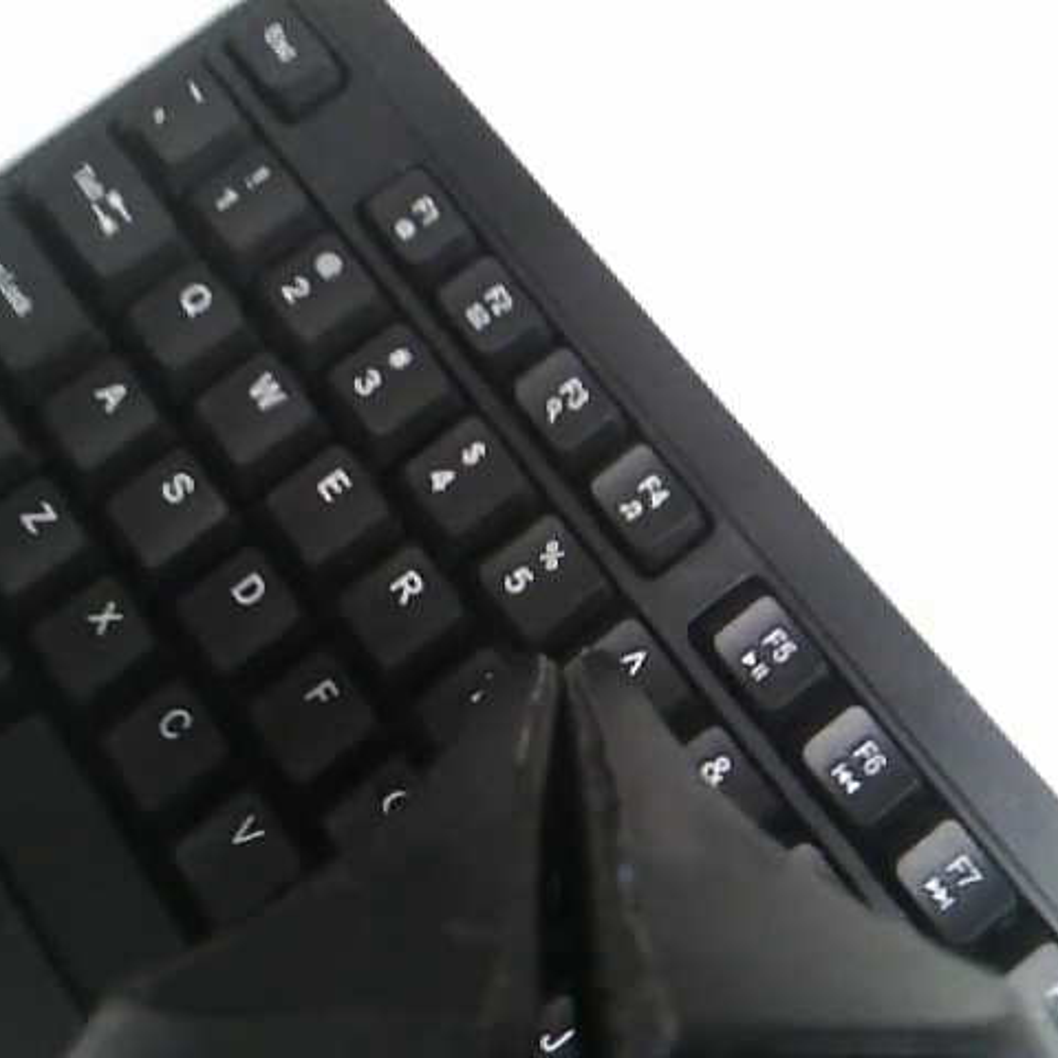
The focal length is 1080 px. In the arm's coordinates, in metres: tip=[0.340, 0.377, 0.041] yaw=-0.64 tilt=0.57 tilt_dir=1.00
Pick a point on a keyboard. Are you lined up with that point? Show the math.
Keyboard: at (254, 419)
Spot straight below the gripper: (561, 773)
Gap right in the image ≈ -0.048 m
Gap up in the image ≈ 0.051 m
Image right, in the arm's axes = (cos(yaw), sin(yaw)) = (cos(-0.64), sin(-0.64)) = (0.802, -0.597)
Image up, in the arm's axes = (-sin(yaw), cos(yaw)) = (0.597, 0.802)
Move = gap right * image right + gap up * image up = -0.048 * (0.802, -0.597) + 0.051 * (0.597, 0.802) = (-0.008, 0.070) m
Target = tip + move = (0.340, 0.377) + (-0.008, 0.070) = (0.332, 0.447) m
Distance to move = sqrt((-0.008)^2 + 0.070^2) = 0.070 m
Lined up (within 0.02 m)? 0.070 >= 0.02, so no
